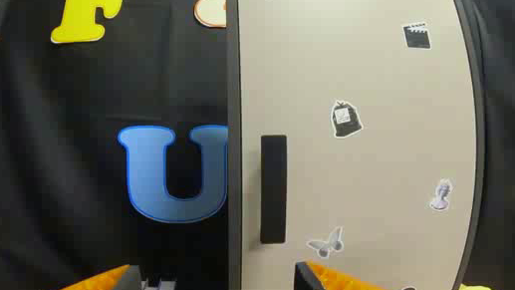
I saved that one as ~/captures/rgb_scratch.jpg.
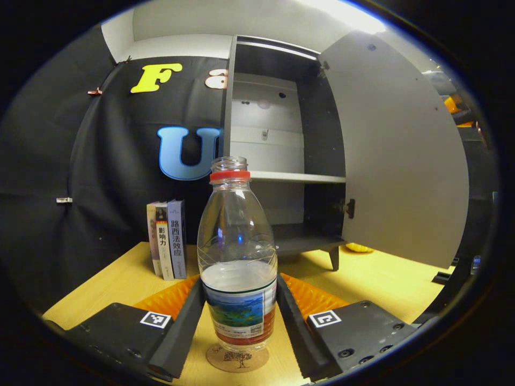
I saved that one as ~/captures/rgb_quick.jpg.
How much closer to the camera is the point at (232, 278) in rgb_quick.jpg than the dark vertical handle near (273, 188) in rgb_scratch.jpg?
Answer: 281 mm
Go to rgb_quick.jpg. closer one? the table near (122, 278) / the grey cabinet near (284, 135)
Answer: the table
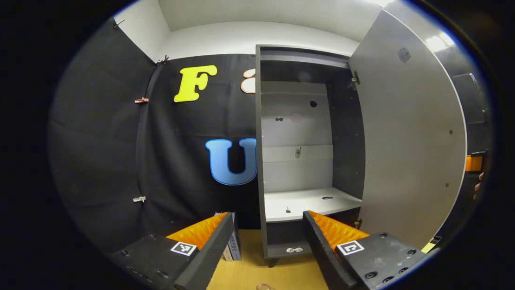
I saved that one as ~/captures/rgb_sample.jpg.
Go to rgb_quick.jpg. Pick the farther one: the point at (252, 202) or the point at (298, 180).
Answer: the point at (298, 180)
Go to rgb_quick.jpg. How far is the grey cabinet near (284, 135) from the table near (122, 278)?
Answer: roughly 847 mm
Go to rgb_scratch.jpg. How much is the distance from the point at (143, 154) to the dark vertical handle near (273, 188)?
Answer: roughly 553 mm
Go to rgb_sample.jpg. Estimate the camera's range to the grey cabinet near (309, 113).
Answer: roughly 701 mm
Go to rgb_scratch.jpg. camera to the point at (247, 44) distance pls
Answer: roughly 399 mm
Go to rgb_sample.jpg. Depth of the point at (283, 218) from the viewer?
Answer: roughly 398 mm
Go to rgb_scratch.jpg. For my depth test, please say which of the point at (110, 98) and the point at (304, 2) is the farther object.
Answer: the point at (110, 98)
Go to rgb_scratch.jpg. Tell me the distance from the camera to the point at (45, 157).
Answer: roughly 765 mm
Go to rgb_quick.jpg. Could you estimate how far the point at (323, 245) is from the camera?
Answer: roughly 421 mm
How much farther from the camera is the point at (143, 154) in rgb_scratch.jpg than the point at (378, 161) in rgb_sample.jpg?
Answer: 480 mm
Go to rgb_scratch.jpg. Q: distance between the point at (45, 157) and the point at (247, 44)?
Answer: roughly 724 mm
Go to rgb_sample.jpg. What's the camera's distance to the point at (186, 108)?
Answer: roughly 835 mm
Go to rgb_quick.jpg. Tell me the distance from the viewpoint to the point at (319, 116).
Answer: roughly 592 mm
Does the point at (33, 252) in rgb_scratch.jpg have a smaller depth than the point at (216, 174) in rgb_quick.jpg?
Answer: no
